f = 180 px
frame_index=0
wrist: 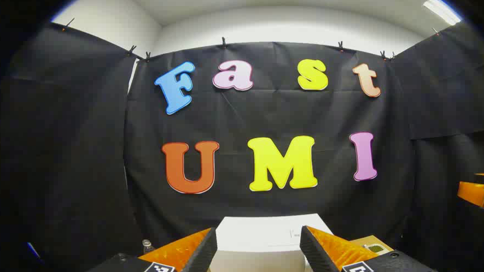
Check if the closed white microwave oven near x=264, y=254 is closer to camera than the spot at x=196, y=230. Yes
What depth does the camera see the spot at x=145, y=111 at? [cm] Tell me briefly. The spot at x=145, y=111 is at a depth of 85.4 cm.
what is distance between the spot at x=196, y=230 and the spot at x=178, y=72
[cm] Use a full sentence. The segment joining the spot at x=196, y=230 and the spot at x=178, y=72 has a length of 97.1 cm.
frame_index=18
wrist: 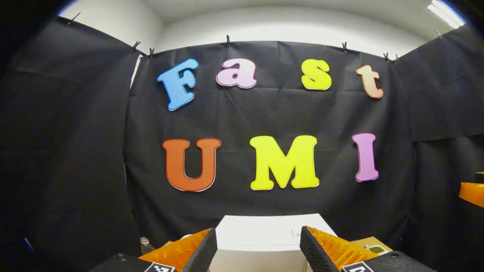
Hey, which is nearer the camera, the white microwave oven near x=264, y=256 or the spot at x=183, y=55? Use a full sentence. Between the spot at x=183, y=55 and the white microwave oven near x=264, y=256, the nearer to the camera turns out to be the white microwave oven near x=264, y=256.
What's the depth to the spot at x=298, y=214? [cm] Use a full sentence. The distance from the camera to the spot at x=298, y=214 is 72.6 cm.
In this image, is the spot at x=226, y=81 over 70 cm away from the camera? Yes
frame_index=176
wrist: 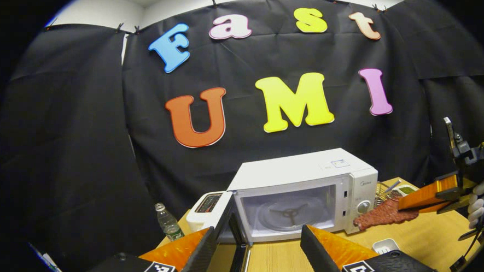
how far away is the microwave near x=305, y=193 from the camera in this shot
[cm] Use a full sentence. The z-distance from the camera to the microwave near x=305, y=193 is 59.6 cm.
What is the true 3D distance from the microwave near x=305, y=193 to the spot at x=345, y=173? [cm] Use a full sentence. From the microwave near x=305, y=193 to the spot at x=345, y=173 it is 28.0 cm.
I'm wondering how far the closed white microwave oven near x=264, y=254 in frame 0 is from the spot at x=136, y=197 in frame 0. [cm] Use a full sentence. Between the spot at x=136, y=197 in frame 0 and the closed white microwave oven near x=264, y=254 in frame 0, the distance is 75.5 cm.
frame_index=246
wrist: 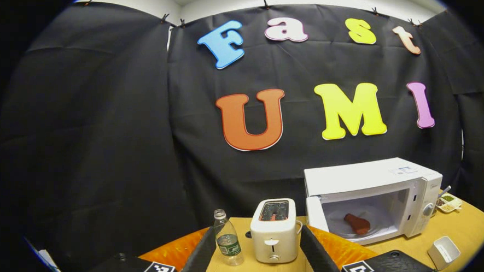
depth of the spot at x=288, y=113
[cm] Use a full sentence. The spot at x=288, y=113 lies at roughly 71.9 cm from the camera.
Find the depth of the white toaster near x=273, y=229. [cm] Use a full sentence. The z-distance from the camera to the white toaster near x=273, y=229 is 34.5 cm.
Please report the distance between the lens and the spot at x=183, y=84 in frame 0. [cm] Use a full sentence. Looking through the camera, the spot at x=183, y=84 in frame 0 is about 89.3 cm away.
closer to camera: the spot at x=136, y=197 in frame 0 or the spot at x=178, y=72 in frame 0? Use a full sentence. Comparing the spot at x=136, y=197 in frame 0 with the spot at x=178, y=72 in frame 0, the nearer to the camera is the spot at x=136, y=197 in frame 0.
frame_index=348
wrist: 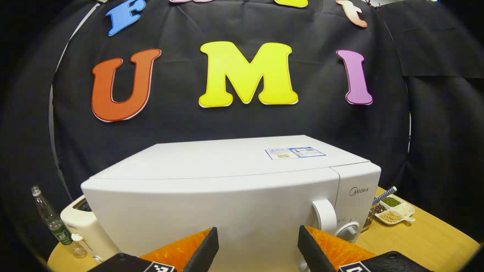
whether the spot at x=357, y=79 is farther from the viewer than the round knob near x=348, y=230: Yes
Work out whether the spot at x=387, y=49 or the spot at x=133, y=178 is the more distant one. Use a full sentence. Between the spot at x=387, y=49 and the spot at x=133, y=178, the one lying at greater depth is the spot at x=387, y=49.
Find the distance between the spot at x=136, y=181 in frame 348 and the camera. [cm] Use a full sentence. The spot at x=136, y=181 in frame 348 is at a depth of 16.3 cm.
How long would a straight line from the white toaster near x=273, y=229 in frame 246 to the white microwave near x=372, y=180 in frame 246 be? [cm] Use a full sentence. The actual distance between the white toaster near x=273, y=229 in frame 246 and the white microwave near x=372, y=180 in frame 246 is close to 28.2 cm.
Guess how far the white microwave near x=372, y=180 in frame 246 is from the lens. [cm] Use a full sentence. The camera sees the white microwave near x=372, y=180 in frame 246 at a depth of 32.6 cm.
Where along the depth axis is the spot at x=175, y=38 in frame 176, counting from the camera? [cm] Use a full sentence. The spot at x=175, y=38 in frame 176 is at a depth of 76.7 cm.
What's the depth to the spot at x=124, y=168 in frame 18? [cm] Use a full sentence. The camera's distance to the spot at x=124, y=168 in frame 18 comes out to 76.2 cm.
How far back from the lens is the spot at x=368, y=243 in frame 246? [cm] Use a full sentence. The z-distance from the camera to the spot at x=368, y=243 in frame 246 is 30.4 cm.
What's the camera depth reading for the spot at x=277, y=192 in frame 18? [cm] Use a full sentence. The camera is separated from the spot at x=277, y=192 in frame 18 by 75.7 cm.
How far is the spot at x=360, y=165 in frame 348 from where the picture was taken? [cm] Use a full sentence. From the lens, the spot at x=360, y=165 in frame 348 is about 17.5 cm away.
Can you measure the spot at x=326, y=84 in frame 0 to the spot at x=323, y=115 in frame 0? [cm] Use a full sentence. Going straight from the spot at x=326, y=84 in frame 0 to the spot at x=323, y=115 in frame 0 covers 21.7 cm.
